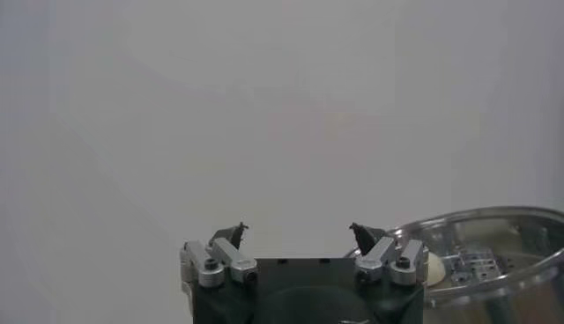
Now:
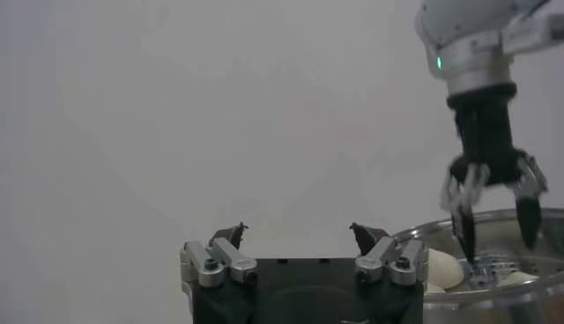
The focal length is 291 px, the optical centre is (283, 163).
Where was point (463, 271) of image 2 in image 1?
[445, 268]
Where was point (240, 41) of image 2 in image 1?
[226, 45]
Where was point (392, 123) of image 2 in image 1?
[376, 126]
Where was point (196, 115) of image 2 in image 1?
[183, 119]
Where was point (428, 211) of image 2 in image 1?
[412, 209]
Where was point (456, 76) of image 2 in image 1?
moved
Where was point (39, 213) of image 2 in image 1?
[19, 220]
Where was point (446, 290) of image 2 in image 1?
[429, 287]
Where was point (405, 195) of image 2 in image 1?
[390, 195]
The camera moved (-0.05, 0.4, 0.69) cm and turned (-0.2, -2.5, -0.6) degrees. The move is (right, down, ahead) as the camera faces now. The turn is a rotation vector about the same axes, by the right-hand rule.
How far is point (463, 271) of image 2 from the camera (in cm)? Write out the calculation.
Same point in image 1: (445, 268)
Lens distortion: small
Without the rotation = (445, 268) rotated by (0.2, 2.5, 0.6) degrees = (461, 271)
Shift in x = 461 - 463 = -2 px, too small to triangulate
Depth by eye ~ 45.1 cm
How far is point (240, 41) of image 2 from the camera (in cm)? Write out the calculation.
Same point in image 1: (226, 45)
Lens distortion: small
Without the rotation = (226, 45) rotated by (0.2, 2.5, 0.6) degrees = (240, 44)
Shift in y = 44 - 41 = 3 px, too small to triangulate
Depth by eye ~ 65.6 cm
